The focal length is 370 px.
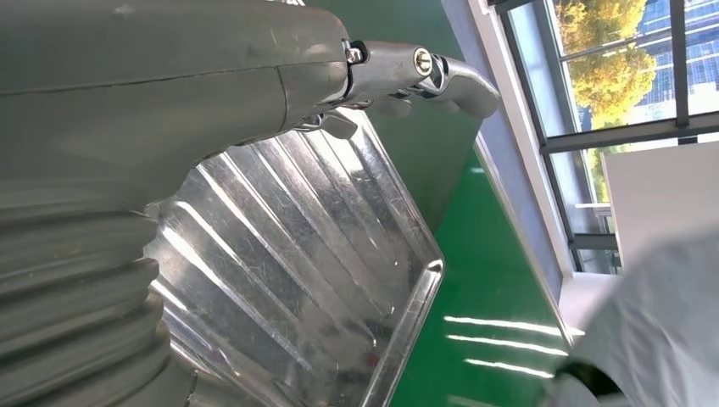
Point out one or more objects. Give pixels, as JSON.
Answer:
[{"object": "tray", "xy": [298, 281]}]

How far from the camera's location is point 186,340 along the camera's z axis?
23.5 cm

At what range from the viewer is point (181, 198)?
24.0 cm
